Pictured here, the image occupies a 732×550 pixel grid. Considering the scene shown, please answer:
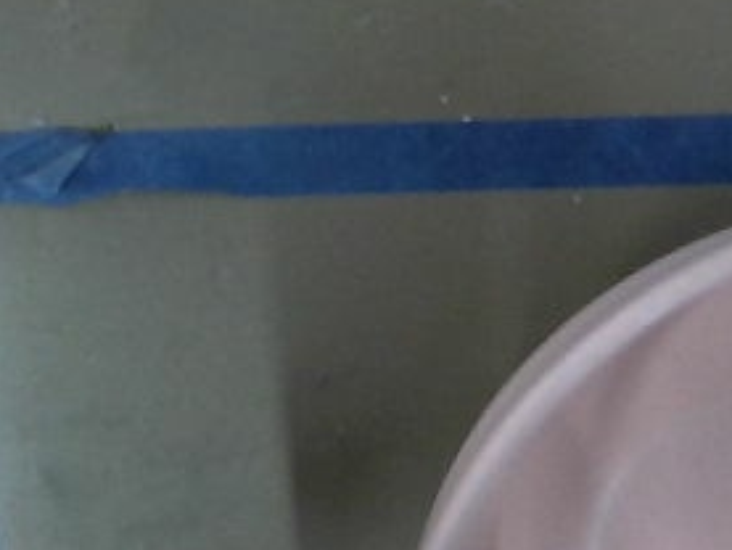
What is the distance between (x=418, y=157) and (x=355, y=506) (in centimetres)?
5.3

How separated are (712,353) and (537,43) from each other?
0.051m

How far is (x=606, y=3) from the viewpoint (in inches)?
6.79

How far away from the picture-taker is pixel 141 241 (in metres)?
0.175

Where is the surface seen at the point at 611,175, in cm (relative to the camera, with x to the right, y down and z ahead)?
(3.5, -1.4, 17.7)

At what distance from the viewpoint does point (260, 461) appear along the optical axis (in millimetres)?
181

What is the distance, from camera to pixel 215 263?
0.176 metres

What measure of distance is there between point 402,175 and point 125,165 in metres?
0.039

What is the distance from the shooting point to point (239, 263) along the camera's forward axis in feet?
0.578

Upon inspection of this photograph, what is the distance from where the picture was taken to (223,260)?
0.176m

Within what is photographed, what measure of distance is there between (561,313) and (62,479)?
7.8cm

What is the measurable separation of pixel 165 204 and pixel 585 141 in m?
0.060

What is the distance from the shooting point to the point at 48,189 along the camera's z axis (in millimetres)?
173

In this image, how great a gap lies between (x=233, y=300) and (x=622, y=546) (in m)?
0.068

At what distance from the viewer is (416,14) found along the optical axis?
0.171m

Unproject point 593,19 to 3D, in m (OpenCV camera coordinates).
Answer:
(0.032, -0.035, 0.173)

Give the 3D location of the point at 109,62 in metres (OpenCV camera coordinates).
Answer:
(-0.036, -0.030, 0.171)

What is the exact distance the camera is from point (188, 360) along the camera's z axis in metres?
0.178
